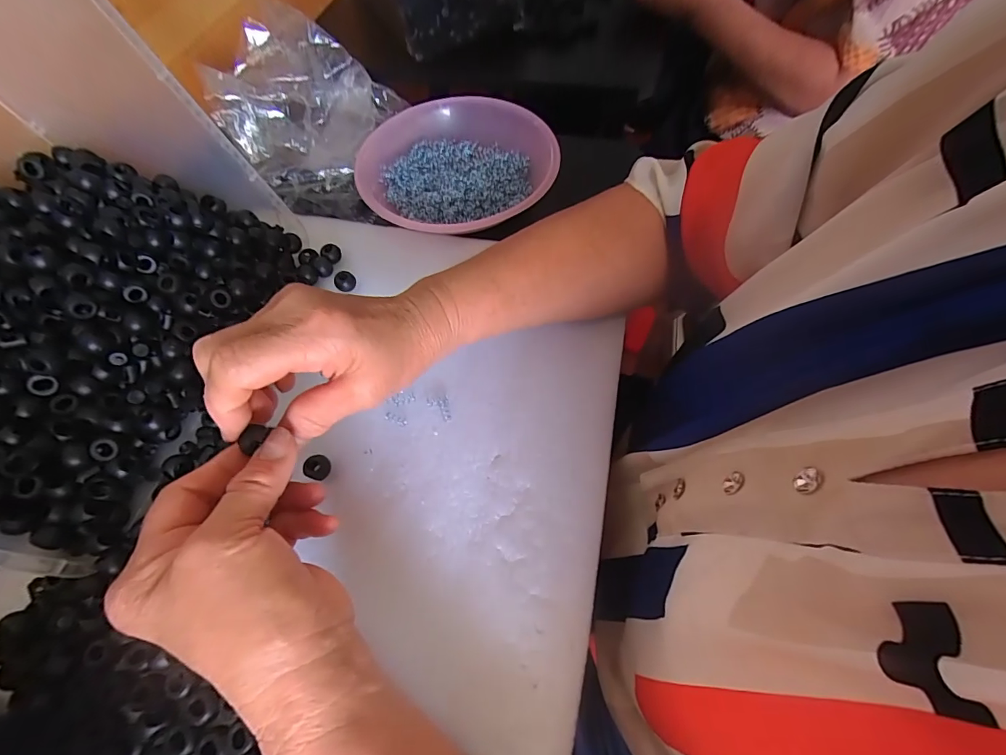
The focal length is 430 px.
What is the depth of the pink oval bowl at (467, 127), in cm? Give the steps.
Endpoints: (355, 186), (558, 145)
Actual span ≈ 20.2 cm
Span in pixels = √((558 − 355)² + (186 − 145)²) = 207 px
Distance from the camera = focal length × actual span / span in pixels = 430 × 20.2 / 207 = 42.0 cm
